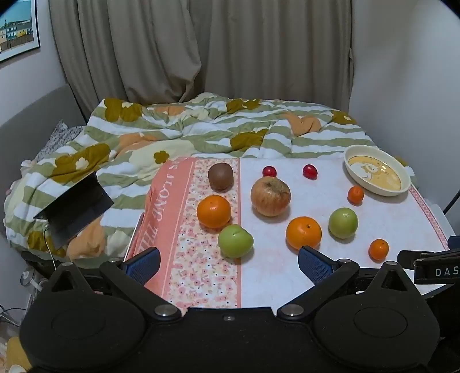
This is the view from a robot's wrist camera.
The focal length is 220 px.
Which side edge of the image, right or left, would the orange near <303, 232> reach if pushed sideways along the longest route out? left
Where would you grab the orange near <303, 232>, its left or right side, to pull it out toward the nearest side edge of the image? right
